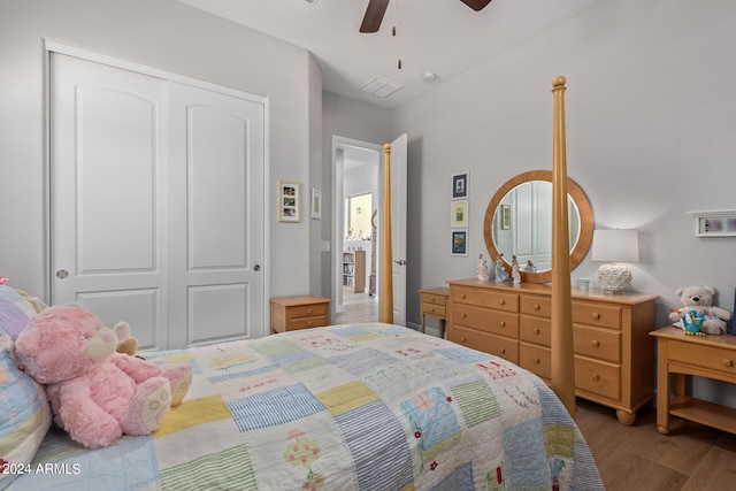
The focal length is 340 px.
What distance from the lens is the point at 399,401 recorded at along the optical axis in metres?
1.04

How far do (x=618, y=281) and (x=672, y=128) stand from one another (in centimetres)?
110

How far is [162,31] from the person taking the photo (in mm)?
2703

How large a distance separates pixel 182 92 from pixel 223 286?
1.63 m

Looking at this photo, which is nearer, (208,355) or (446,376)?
(446,376)

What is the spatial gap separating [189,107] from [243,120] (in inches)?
17.2

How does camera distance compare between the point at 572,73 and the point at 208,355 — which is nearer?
the point at 208,355

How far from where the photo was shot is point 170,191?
2754 millimetres

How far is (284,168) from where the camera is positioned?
130 inches

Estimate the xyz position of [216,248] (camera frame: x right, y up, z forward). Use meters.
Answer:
(-1.30, -0.03, 2.97)

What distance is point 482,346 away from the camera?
9.96ft

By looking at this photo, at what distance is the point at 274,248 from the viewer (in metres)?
3.24

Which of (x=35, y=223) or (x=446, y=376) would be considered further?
(x=35, y=223)

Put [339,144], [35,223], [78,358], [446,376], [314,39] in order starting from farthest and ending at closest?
[339,144]
[314,39]
[35,223]
[446,376]
[78,358]

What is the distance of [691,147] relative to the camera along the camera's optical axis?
2.28 m

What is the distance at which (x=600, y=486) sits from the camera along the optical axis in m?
1.27

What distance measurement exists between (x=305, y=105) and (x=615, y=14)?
2.66 metres

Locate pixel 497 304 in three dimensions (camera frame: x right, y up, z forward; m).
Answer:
(1.09, -0.49, 2.90)

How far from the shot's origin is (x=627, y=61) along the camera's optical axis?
2.58 m

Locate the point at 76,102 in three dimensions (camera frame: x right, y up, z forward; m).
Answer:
(-2.04, 1.00, 2.41)

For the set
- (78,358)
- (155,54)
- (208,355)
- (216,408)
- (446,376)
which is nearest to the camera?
(78,358)

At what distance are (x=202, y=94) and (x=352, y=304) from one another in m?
4.32

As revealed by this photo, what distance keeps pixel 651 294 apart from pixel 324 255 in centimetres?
316
